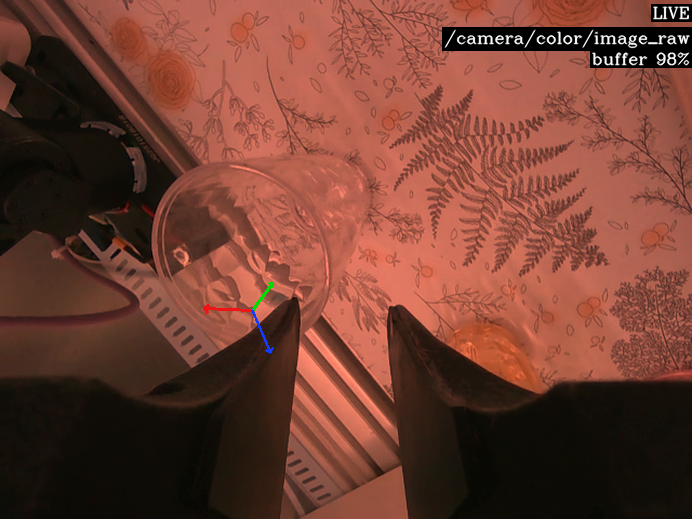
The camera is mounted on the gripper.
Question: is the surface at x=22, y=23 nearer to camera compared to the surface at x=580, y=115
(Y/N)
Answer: N

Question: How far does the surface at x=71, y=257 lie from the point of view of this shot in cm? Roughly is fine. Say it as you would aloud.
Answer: thirty-seven centimetres

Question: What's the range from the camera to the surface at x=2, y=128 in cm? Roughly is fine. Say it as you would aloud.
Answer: twenty-two centimetres

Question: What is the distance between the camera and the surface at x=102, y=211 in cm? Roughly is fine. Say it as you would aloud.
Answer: thirty-one centimetres

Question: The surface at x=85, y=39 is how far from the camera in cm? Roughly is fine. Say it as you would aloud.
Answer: thirty-one centimetres

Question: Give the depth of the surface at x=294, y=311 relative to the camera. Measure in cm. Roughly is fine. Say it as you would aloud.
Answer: thirteen centimetres

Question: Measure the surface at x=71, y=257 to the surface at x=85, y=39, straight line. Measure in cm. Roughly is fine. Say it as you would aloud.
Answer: eighteen centimetres

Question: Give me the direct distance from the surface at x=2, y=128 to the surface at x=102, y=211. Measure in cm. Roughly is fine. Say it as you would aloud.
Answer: nine centimetres

